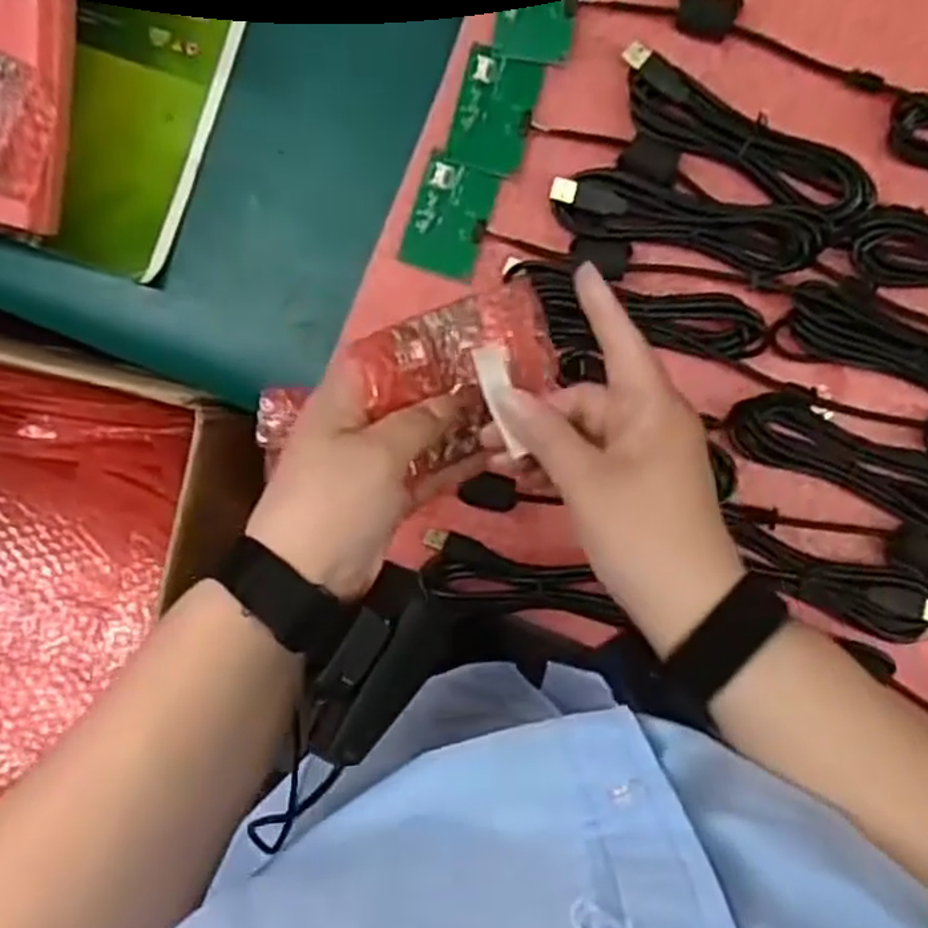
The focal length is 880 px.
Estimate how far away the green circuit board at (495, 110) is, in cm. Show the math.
Opposite edges: (510, 57), (479, 168)
Physical size ~ 6.8 cm
Size in pixels = sqrt((510 - 479)**2 + (168 - 57)**2) = 115 px
Distance = focal length * physical size / size in pixels = 880 * 6.8 / 115 = 52.0 cm
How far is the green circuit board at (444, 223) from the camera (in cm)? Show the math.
Opposite edges: (467, 166), (431, 272)
Physical size ~ 6.7 cm
Size in pixels = sqrt((467 - 431)**2 + (272 - 166)**2) = 112 px
Distance = focal length * physical size / size in pixels = 880 * 6.7 / 112 = 52.6 cm
